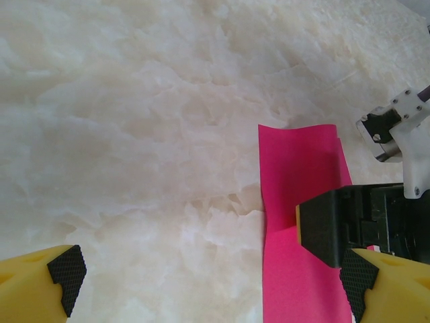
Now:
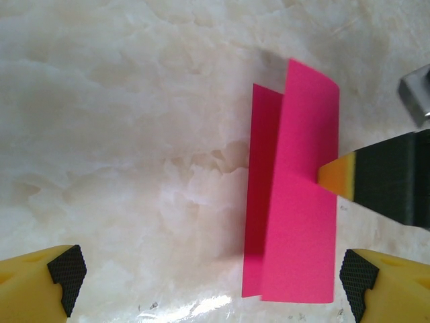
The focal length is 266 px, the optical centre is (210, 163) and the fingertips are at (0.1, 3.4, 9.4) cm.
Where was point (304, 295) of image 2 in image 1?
out of view
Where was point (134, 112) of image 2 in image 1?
[160, 160]
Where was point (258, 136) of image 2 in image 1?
[270, 181]
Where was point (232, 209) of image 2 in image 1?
[248, 250]
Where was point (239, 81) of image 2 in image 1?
[252, 131]
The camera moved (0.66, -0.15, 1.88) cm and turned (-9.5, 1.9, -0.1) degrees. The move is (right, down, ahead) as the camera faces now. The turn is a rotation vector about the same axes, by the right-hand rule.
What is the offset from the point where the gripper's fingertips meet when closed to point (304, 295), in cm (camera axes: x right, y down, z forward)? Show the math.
Match in image 1: out of view, so can't triangulate
Estimated depth ≈ 20.8 cm
Right of the camera ≈ 7.4 cm
Down from the camera ≈ 10.5 cm
From the fingertips = (right, down, depth) - fingertips = (7.4, 10.5, 20.8) - (0.1, 3.4, 9.4) = (7.3, 7.1, 11.4) cm
Would the fingertips close on that exact spot? no
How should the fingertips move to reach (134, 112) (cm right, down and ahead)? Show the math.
Match in image 1: (160, 160)
Lens distortion: small
Without the rotation = (160, 160) rotated by (9.5, -1.9, 0.1) degrees = (150, 115)
Disparity in x = 150 - 134 = 16 px
Pixels from centre = 150 - 210 = -60 px
Depth = (focal length * move right - pixels from centre * move ahead) / disparity = (266 * 0.66 - (-60) * 1.88) / 16 = (175.56 - (-112.8)) / 16 = 288.36 / 16 = 18.0 cm
Right of the camera = (x - centre x) * depth / focal length = (134 - 210) * 18.0 / 266 = -5.1 cm
Down from the camera = (y - centre y) * depth / focal length = (112 - 163) * 18.0 / 266 = -3.5 cm
From the fingertips = (right, down, depth) - fingertips = (-5.1, -3.5, 18.0) - (0.1, 3.4, 9.4) = (-5.2, -6.9, 8.6) cm
Would the fingertips close on that exact spot? no
